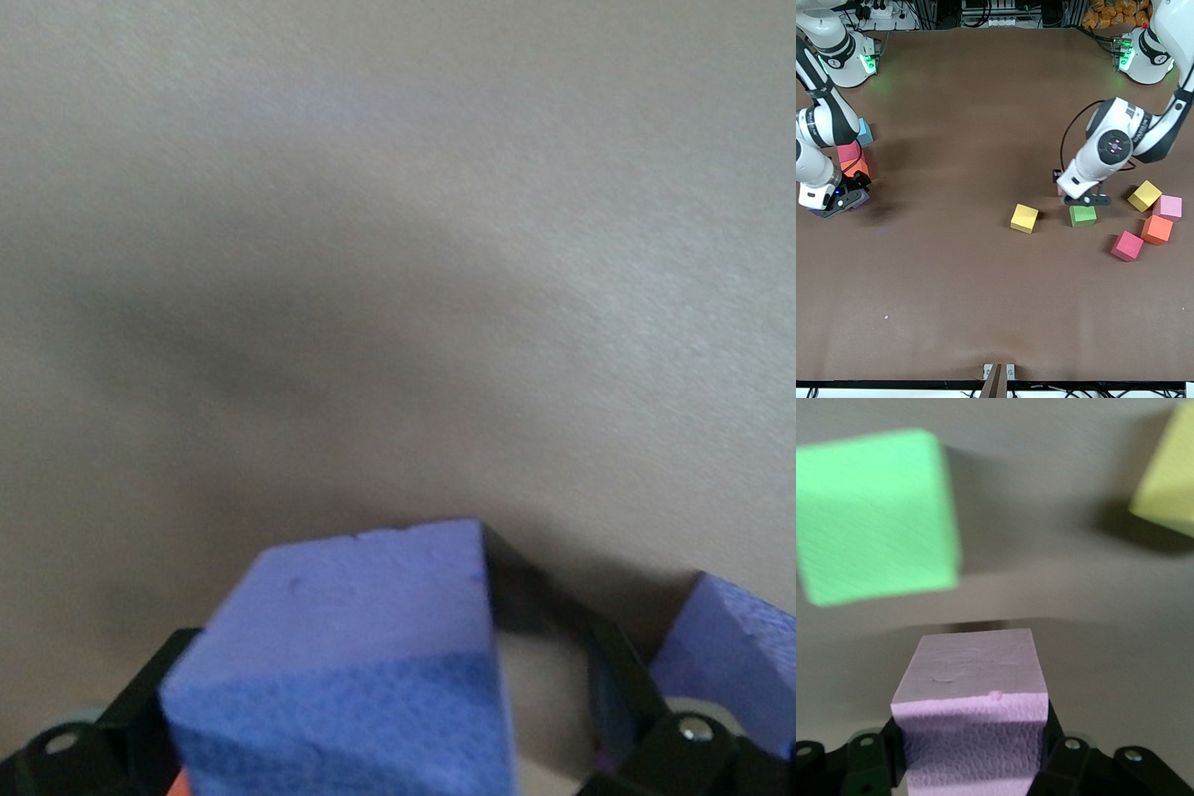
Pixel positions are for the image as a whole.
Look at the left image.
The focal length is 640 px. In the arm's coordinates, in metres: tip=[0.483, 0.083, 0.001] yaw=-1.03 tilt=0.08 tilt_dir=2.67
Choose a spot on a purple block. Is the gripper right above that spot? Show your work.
Purple block: pixel (349, 672)
Spot straight below the gripper: (404, 619)
Offset right in the image ≈ -0.002 m
Offset up in the image ≈ 0.023 m (as if seen from straight overhead; perspective puts the point's pixel below the landing spot)
Image right, in the arm's axes = (cos(yaw), sin(yaw)) = (cos(-1.03), sin(-1.03)) = (0.515, -0.857)
Image up, in the arm's axes = (-sin(yaw), cos(yaw)) = (0.857, 0.515)
Move = offset right × image right + offset up × image up = -0.002 × (0.515, -0.857) + 0.023 × (0.857, 0.515) = (0.019, 0.014) m
Target = tip + move = (0.483, 0.083) + (0.019, 0.014) = (0.502, 0.097) m
Distance to move = √(0.019² + 0.014²) = 0.024 m
Lined up (within 0.02 m)? 0.024 ≥ 0.02, so no
